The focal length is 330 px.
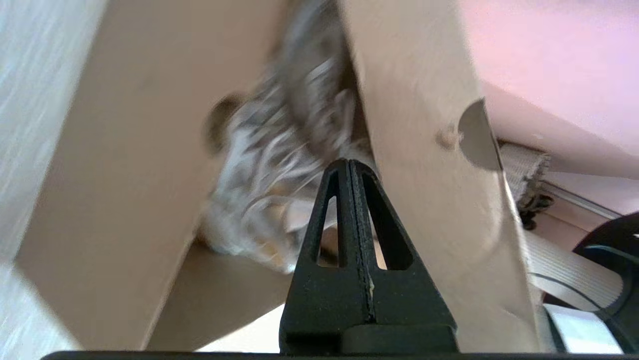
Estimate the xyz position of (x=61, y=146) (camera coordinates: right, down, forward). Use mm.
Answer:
(-170, -25, 211)

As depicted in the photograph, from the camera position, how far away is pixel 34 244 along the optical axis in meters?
0.22

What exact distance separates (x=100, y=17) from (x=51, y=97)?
0.06 meters

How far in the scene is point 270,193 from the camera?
28.3cm

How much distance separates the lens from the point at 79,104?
0.21 meters

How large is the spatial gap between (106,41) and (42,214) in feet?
0.40

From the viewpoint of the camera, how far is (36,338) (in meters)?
0.26

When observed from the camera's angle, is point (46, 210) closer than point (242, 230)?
Yes

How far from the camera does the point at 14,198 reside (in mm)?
206

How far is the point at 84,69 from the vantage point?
20.9cm

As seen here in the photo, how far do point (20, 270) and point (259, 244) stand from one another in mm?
169

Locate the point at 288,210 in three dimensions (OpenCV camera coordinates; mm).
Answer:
(-28, 23, 290)

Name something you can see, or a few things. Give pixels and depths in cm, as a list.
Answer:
- shoes [269, 165]: 27.9 cm

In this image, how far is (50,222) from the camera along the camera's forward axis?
0.693 feet

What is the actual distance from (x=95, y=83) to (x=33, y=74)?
0.097ft

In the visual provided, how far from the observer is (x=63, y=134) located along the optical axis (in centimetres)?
21.2

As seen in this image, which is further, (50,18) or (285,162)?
(285,162)
